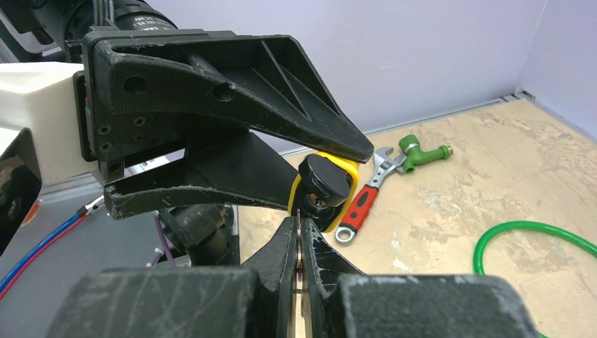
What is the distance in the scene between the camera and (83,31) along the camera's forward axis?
6.40 inches

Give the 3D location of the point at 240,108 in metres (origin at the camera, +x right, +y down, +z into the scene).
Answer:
(-0.027, -0.028, 0.132)

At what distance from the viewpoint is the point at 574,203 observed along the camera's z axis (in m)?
0.496

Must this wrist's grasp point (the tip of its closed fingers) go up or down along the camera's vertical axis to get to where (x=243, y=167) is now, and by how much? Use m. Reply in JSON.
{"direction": "up", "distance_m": 0.029}

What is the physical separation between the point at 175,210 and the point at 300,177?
0.318 meters

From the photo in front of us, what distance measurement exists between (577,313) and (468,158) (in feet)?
1.000

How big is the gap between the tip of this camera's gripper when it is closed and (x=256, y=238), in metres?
0.418

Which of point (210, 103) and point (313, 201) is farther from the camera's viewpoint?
point (313, 201)

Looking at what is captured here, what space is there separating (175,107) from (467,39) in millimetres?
739

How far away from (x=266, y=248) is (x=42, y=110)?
0.340ft

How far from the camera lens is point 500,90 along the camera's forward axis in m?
0.781

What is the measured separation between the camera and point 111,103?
107 mm

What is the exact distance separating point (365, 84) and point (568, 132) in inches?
16.79

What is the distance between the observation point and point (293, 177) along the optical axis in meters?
0.194

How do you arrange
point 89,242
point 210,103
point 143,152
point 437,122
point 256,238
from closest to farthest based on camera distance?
point 210,103 < point 143,152 < point 256,238 < point 89,242 < point 437,122

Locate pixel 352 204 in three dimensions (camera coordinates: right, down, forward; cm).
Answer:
(8.6, 5.6, 54.9)

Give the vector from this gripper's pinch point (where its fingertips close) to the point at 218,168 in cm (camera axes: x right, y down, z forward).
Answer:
(-4.8, -2.9, 2.9)

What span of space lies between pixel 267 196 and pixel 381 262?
353 millimetres

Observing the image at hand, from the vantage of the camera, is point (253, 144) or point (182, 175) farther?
point (253, 144)

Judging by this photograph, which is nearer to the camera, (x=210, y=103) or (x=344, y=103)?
(x=210, y=103)

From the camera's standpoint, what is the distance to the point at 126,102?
110 mm

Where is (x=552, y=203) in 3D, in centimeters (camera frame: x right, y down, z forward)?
(41.3, 5.0, 50.2)

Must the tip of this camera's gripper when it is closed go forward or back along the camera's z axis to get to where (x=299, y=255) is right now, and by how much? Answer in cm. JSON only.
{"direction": "back", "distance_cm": 5.0}

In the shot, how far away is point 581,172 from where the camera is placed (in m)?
0.538

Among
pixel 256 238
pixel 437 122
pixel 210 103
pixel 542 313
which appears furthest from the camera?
pixel 437 122

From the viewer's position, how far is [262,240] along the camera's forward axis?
1.781ft

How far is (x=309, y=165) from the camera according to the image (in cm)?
14.7
